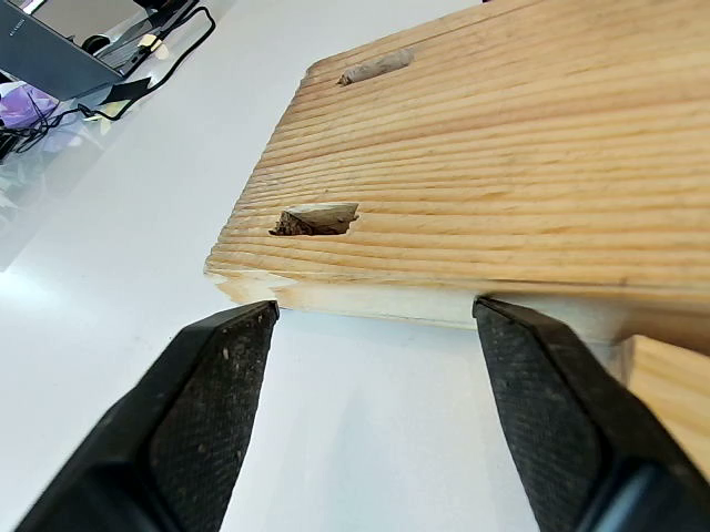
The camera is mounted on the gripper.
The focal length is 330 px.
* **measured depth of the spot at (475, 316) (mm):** 98
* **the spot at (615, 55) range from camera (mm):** 107
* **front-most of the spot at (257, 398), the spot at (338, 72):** spot at (257, 398)
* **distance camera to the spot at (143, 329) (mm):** 182
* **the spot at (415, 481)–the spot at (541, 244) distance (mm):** 78
